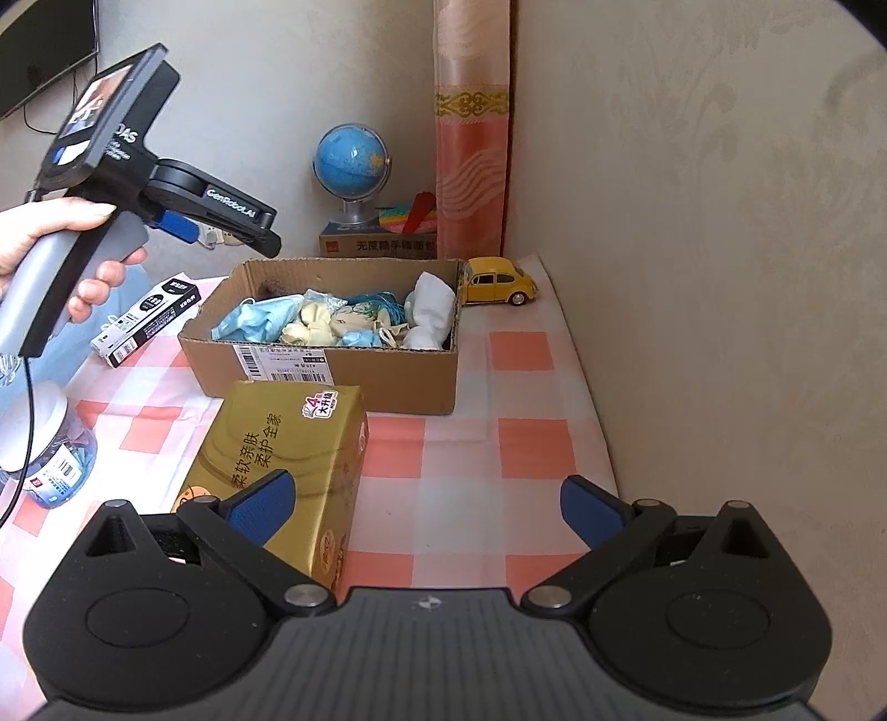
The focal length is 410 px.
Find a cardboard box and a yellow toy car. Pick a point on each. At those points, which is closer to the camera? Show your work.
Cardboard box: pixel (398, 381), depth ≈ 29.7 cm
Yellow toy car: pixel (491, 279), depth ≈ 42.1 cm
Compare the depths: 29.7 < 42.1
Closer: cardboard box
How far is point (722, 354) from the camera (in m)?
0.158
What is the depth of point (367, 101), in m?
0.985
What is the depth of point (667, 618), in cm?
4.6
